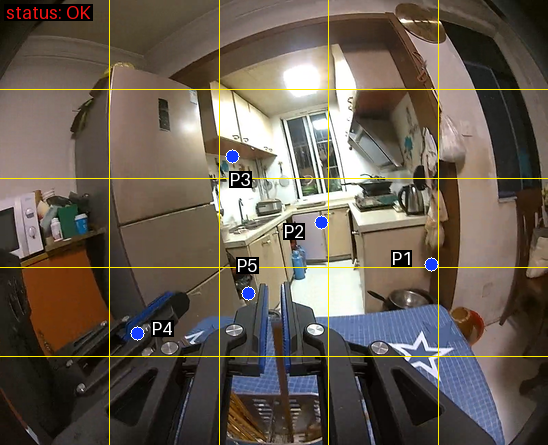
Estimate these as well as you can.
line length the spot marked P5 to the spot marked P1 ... 139.4 centimetres
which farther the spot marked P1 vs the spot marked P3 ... The spot marked P3
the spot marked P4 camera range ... 10.3 centimetres
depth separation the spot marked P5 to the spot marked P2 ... 112.9 centimetres
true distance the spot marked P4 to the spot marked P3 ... 268.4 centimetres
